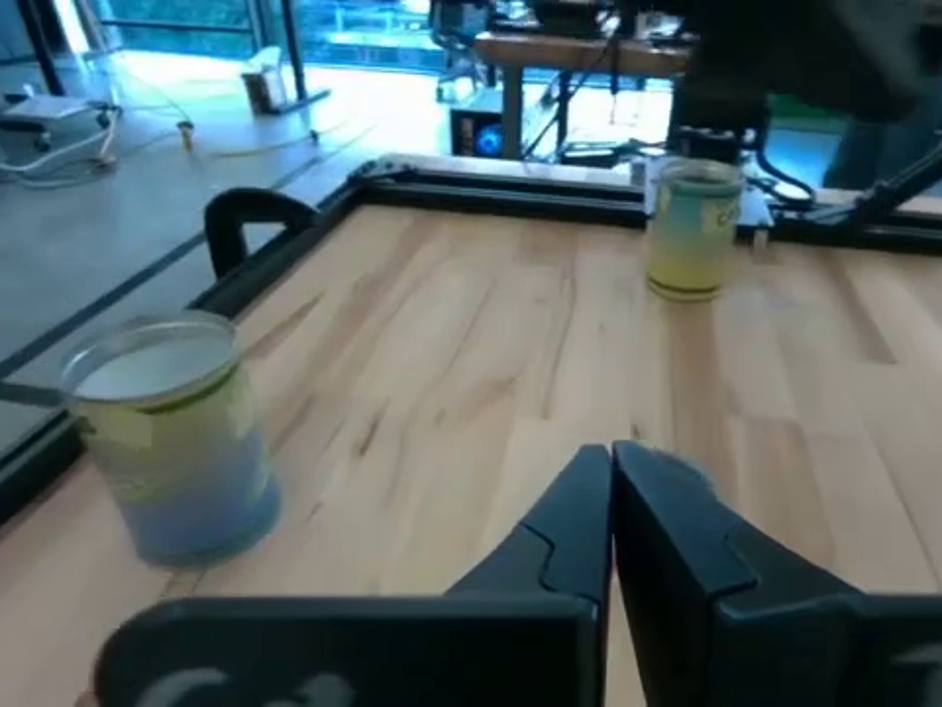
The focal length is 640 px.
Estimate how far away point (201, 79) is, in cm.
459.5
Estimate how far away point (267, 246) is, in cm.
53.5
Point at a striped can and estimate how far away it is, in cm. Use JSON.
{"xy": [693, 217], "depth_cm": 49.0}
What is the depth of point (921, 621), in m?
0.035
